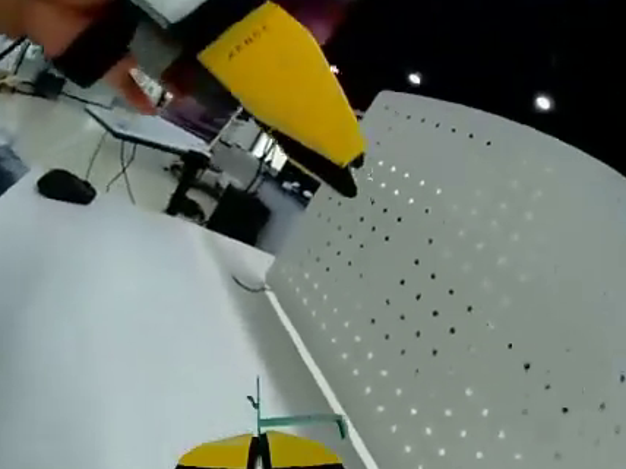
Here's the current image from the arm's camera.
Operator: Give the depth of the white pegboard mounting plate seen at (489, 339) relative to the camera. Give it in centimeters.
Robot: 22.3
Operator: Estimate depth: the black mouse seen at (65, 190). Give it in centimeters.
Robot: 33.9
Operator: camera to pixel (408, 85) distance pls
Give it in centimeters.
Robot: 383.0
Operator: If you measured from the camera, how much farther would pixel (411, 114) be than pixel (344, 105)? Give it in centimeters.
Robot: 30.8
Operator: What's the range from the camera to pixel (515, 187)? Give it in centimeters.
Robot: 25.1
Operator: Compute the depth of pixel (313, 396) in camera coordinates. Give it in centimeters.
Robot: 30.3
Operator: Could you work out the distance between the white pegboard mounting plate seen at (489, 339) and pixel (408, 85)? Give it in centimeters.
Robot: 439.5
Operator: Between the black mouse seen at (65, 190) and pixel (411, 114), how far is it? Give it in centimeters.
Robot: 49.3
